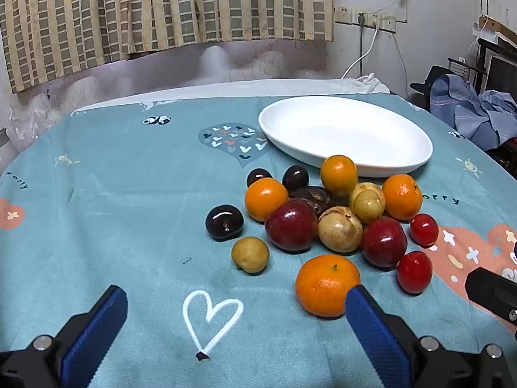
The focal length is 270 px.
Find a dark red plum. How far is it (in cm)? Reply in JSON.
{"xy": [384, 241], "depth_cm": 17.4}
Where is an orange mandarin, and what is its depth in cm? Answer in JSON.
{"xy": [327, 285], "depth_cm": 15.3}
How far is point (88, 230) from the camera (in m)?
0.239
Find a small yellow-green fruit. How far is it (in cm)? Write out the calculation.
Pixel: (251, 255)
Opposite edges: (233, 245), (267, 264)
Apparent span = √((267 − 233)² + (264 − 245)²) = 39 px
Physical span ≈ 2.9 cm
Distance from the camera = focal length × physical span ÷ apparent span = 270 × 2.9 ÷ 39 = 20.1 cm
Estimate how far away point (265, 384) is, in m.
0.132
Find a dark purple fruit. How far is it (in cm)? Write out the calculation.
Pixel: (224, 222)
Opposite edges: (205, 227), (243, 217)
Apparent span = √((243 − 205)² + (227 − 217)²) = 39 px
Physical span ≈ 3.2 cm
Distance from the camera = focal length × physical span ÷ apparent span = 270 × 3.2 ÷ 39 = 22.2 cm
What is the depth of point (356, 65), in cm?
101.7
